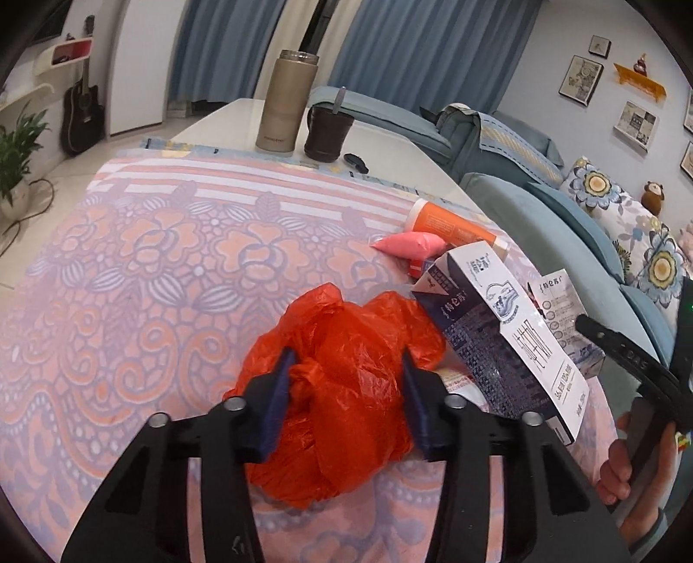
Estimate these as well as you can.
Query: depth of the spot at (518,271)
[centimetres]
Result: ~37.1 centimetres.
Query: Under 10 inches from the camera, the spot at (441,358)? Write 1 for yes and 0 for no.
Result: 1
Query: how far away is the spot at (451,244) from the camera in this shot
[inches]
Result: ~10.3 inches.
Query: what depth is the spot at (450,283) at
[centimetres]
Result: ~14.0 centimetres.
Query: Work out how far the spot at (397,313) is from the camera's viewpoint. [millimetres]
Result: ~148 millimetres.
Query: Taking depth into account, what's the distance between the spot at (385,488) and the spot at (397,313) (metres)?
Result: ~0.105 metres.
